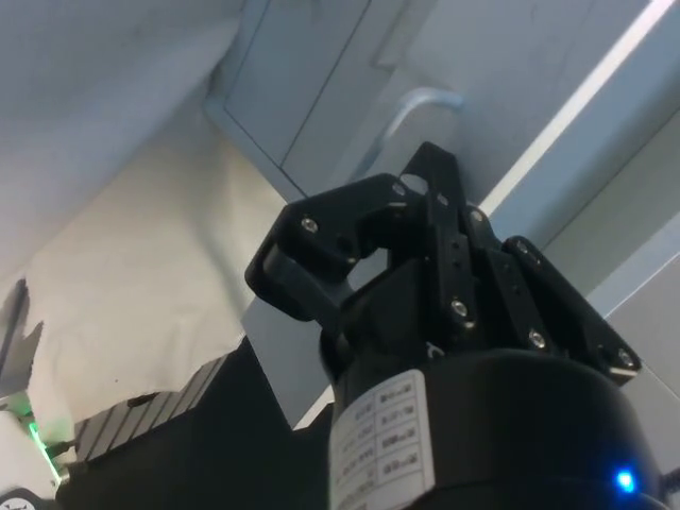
Q1. does the camera sit more than 100 cm from pixel [43, 322]
True or false?
A1. false

Q2. does the camera sit more than 40 cm from pixel [116, 288]
True or false?
A2. true

Q3. does the camera sit more than 30 cm from pixel [40, 186]
True or false?
A3. true

